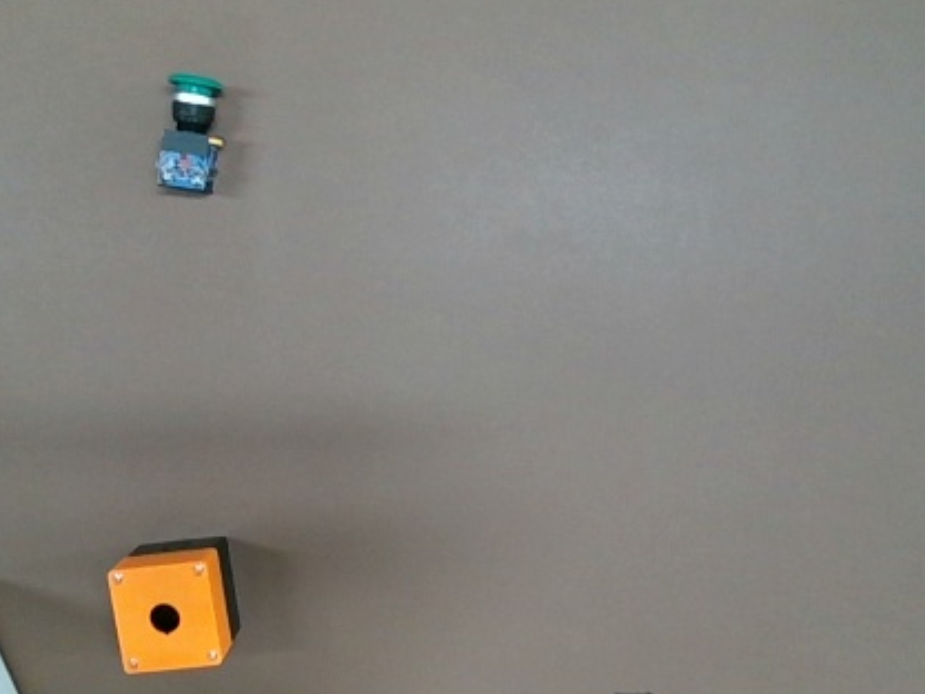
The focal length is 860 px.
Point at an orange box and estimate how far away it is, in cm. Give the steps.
Pixel: (174, 590)
Opposite edges: (114, 612), (233, 599)
Size in pixels = sqrt((233 - 114)^2 + (612 - 599)^2) = 120 px
Physical size ≈ 8.4 cm
Depth = focal length * physical size / size in pixels = 860 * 8.4 / 120 = 60.2 cm
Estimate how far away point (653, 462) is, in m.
0.652
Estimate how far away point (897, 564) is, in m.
0.658
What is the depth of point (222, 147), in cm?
62.7
